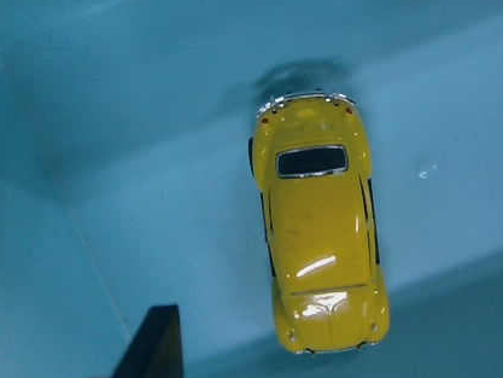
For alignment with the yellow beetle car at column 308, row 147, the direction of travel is left.
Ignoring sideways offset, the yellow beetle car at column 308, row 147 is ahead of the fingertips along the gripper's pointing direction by 5 cm.
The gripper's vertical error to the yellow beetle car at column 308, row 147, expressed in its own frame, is 4 cm up.
